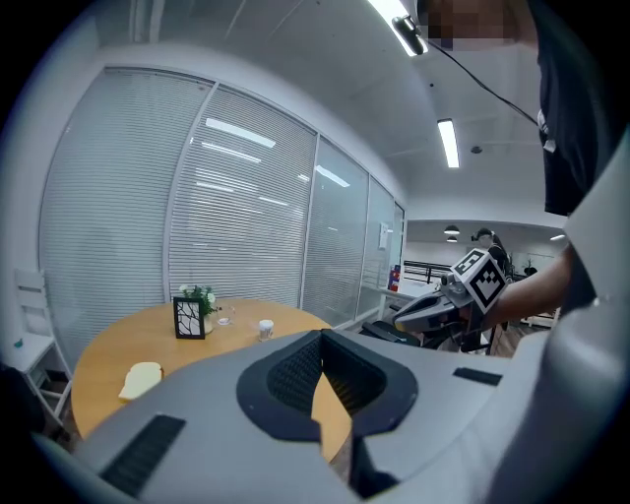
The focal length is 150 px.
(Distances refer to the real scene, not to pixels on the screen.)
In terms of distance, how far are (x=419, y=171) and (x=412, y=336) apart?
366.5 centimetres

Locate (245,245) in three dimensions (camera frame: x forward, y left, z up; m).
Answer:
(1.064, 0.538, 0.060)

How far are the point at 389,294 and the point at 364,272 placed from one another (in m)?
0.795

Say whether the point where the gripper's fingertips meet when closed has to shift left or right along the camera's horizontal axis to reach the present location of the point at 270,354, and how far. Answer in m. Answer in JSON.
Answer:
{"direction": "left", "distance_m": 0.033}

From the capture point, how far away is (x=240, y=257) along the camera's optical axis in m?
1.043

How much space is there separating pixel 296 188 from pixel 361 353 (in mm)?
1427

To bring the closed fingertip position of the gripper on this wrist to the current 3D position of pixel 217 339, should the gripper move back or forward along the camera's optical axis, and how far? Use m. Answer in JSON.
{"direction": "forward", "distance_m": 0.344}

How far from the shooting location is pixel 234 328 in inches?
21.93

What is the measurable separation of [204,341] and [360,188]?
229.5cm

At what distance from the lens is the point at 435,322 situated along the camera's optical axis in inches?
7.06

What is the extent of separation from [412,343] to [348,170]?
2.046 meters

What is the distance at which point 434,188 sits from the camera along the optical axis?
2.954m

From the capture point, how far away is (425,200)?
315.0 centimetres

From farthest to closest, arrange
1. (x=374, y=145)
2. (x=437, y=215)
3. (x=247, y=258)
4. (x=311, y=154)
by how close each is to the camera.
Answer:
(x=437, y=215) → (x=374, y=145) → (x=311, y=154) → (x=247, y=258)

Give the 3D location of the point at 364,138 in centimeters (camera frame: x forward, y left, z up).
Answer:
(203.2, -79.8, 191.1)

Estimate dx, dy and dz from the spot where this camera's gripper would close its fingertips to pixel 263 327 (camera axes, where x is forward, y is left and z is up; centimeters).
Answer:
(38.7, 20.4, -21.9)

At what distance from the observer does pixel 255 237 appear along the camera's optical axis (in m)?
1.109

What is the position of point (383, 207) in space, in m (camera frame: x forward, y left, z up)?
(2.548, -1.239, 0.859)

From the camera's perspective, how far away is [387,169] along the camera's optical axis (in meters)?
2.608

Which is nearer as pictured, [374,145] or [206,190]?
[206,190]

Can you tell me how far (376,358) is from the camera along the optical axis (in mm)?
62

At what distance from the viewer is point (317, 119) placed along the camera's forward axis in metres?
1.376

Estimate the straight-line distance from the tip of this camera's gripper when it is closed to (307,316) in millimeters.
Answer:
743

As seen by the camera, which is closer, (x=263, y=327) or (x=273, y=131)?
(x=263, y=327)

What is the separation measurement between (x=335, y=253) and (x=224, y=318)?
4.362ft

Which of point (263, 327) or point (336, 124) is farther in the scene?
point (336, 124)

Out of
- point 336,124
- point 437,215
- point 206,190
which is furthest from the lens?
point 437,215
